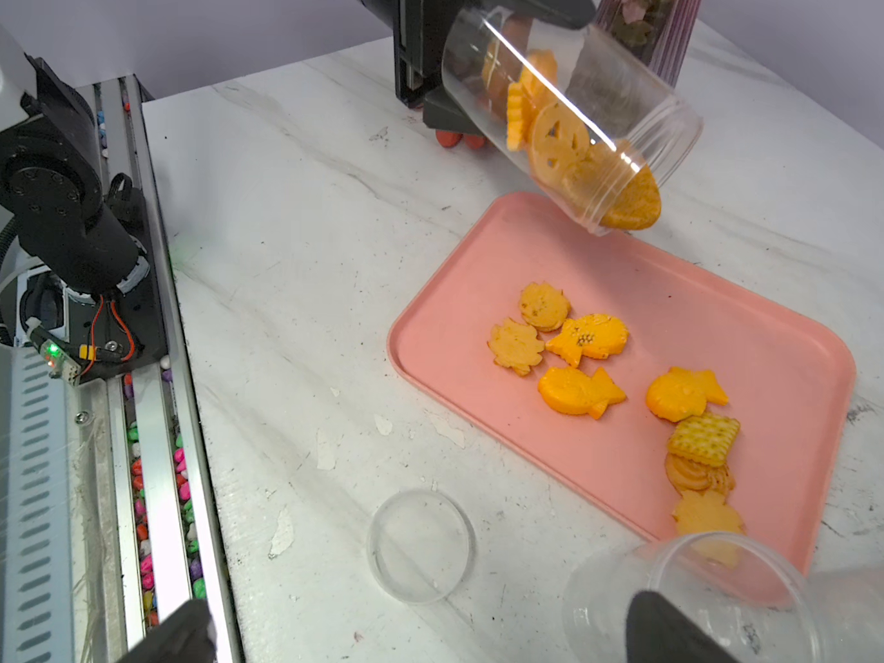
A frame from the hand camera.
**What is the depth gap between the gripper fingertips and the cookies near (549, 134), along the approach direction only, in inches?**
6.8 inches

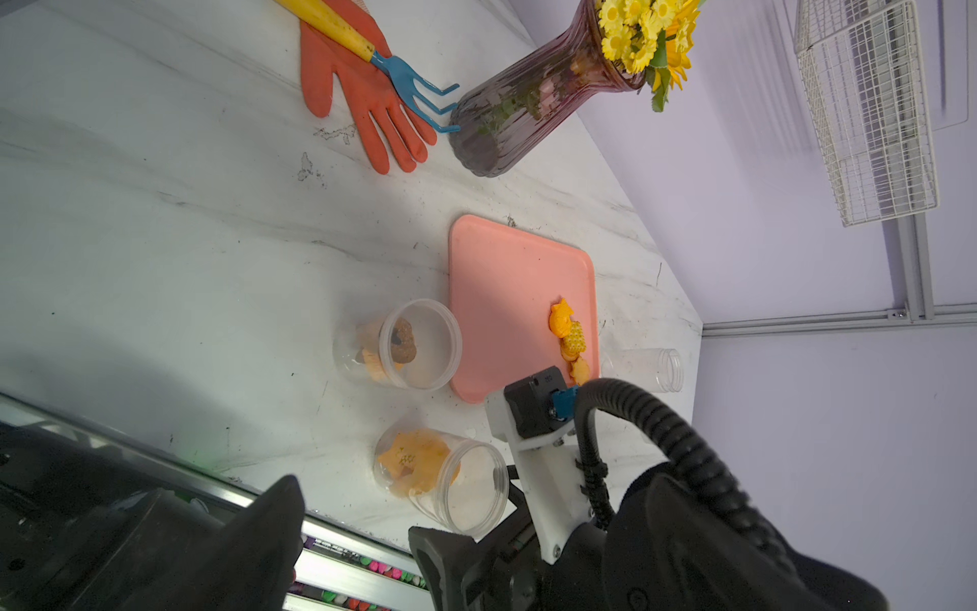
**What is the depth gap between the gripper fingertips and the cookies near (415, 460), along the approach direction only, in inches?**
5.8 inches

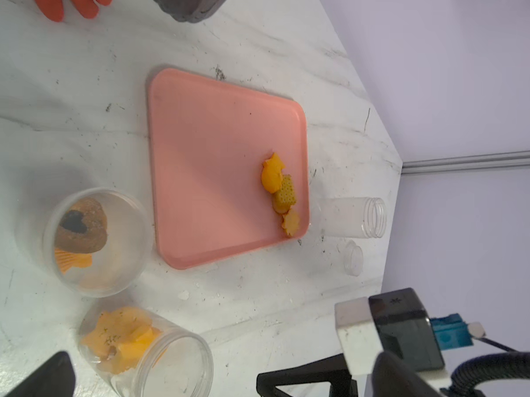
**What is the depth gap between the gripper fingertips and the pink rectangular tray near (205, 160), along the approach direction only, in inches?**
12.1 inches

